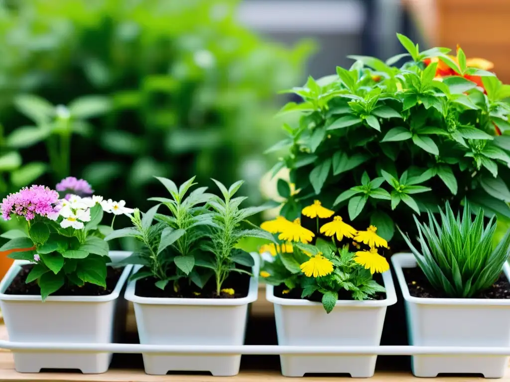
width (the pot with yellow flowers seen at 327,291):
148 mm
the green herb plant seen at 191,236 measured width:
197 mm
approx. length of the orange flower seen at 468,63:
92 mm
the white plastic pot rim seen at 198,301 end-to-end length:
153 mm
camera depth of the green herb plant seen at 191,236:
1100 mm
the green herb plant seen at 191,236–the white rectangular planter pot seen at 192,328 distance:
110 mm
